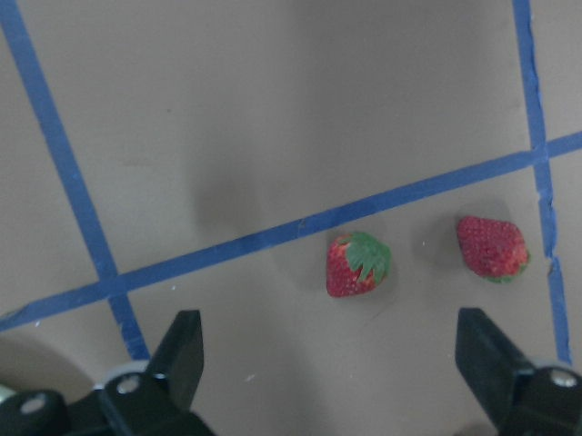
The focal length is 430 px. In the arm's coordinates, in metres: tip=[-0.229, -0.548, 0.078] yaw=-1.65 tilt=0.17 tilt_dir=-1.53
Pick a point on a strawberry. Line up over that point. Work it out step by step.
Strawberry: pixel (358, 259)
Where the gripper would land: (300, 266)
Error right in the picture ~ 0.023 m
Error up in the picture ~ 0.010 m
Picture right, in the arm's axes = (cos(yaw), sin(yaw)) = (cos(-1.65), sin(-1.65)) = (-0.079, -0.997)
Picture up, in the arm's axes = (-sin(yaw), cos(yaw)) = (0.997, -0.079)
Move = error right * picture right + error up * picture up = 0.023 * (-0.079, -0.997) + 0.010 * (0.997, -0.079) = (0.008, -0.024) m
Target = tip + move = (-0.229, -0.548) + (0.008, -0.024) = (-0.221, -0.572) m
Length of the move = sqrt(0.008**2 + (-0.024)**2) = 0.025 m
Lined up to begin with (within 0.02 m)? 0.025 >= 0.02, so no
